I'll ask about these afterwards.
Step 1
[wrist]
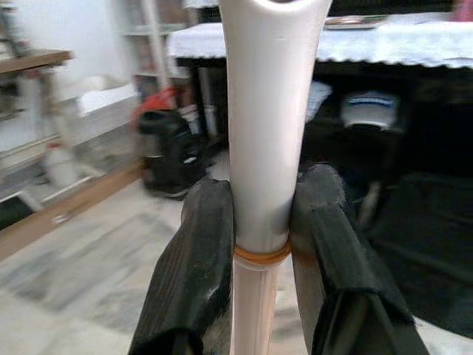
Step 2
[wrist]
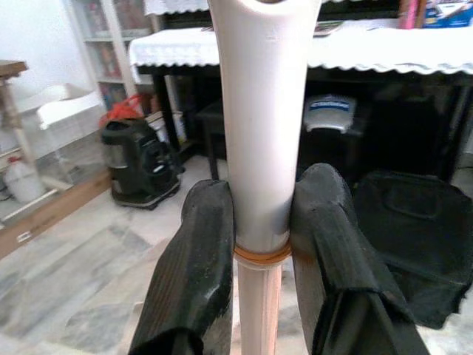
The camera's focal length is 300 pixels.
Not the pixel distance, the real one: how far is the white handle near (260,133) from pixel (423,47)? 41.7 inches
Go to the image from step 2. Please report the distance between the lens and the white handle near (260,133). 3.0 inches
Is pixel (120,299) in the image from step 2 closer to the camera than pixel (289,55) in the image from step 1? no
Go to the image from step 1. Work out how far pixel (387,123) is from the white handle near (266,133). 41.7 inches
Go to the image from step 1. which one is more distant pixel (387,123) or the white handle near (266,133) pixel (387,123)
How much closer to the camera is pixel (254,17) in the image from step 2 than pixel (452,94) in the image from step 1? 40.1 inches
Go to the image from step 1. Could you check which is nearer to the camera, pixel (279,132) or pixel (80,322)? pixel (279,132)
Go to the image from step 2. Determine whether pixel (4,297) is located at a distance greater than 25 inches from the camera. yes
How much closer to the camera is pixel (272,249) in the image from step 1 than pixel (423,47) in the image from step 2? 31.6 inches
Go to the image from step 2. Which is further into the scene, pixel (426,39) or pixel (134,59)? pixel (134,59)
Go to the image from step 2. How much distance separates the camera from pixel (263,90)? 2.8 inches
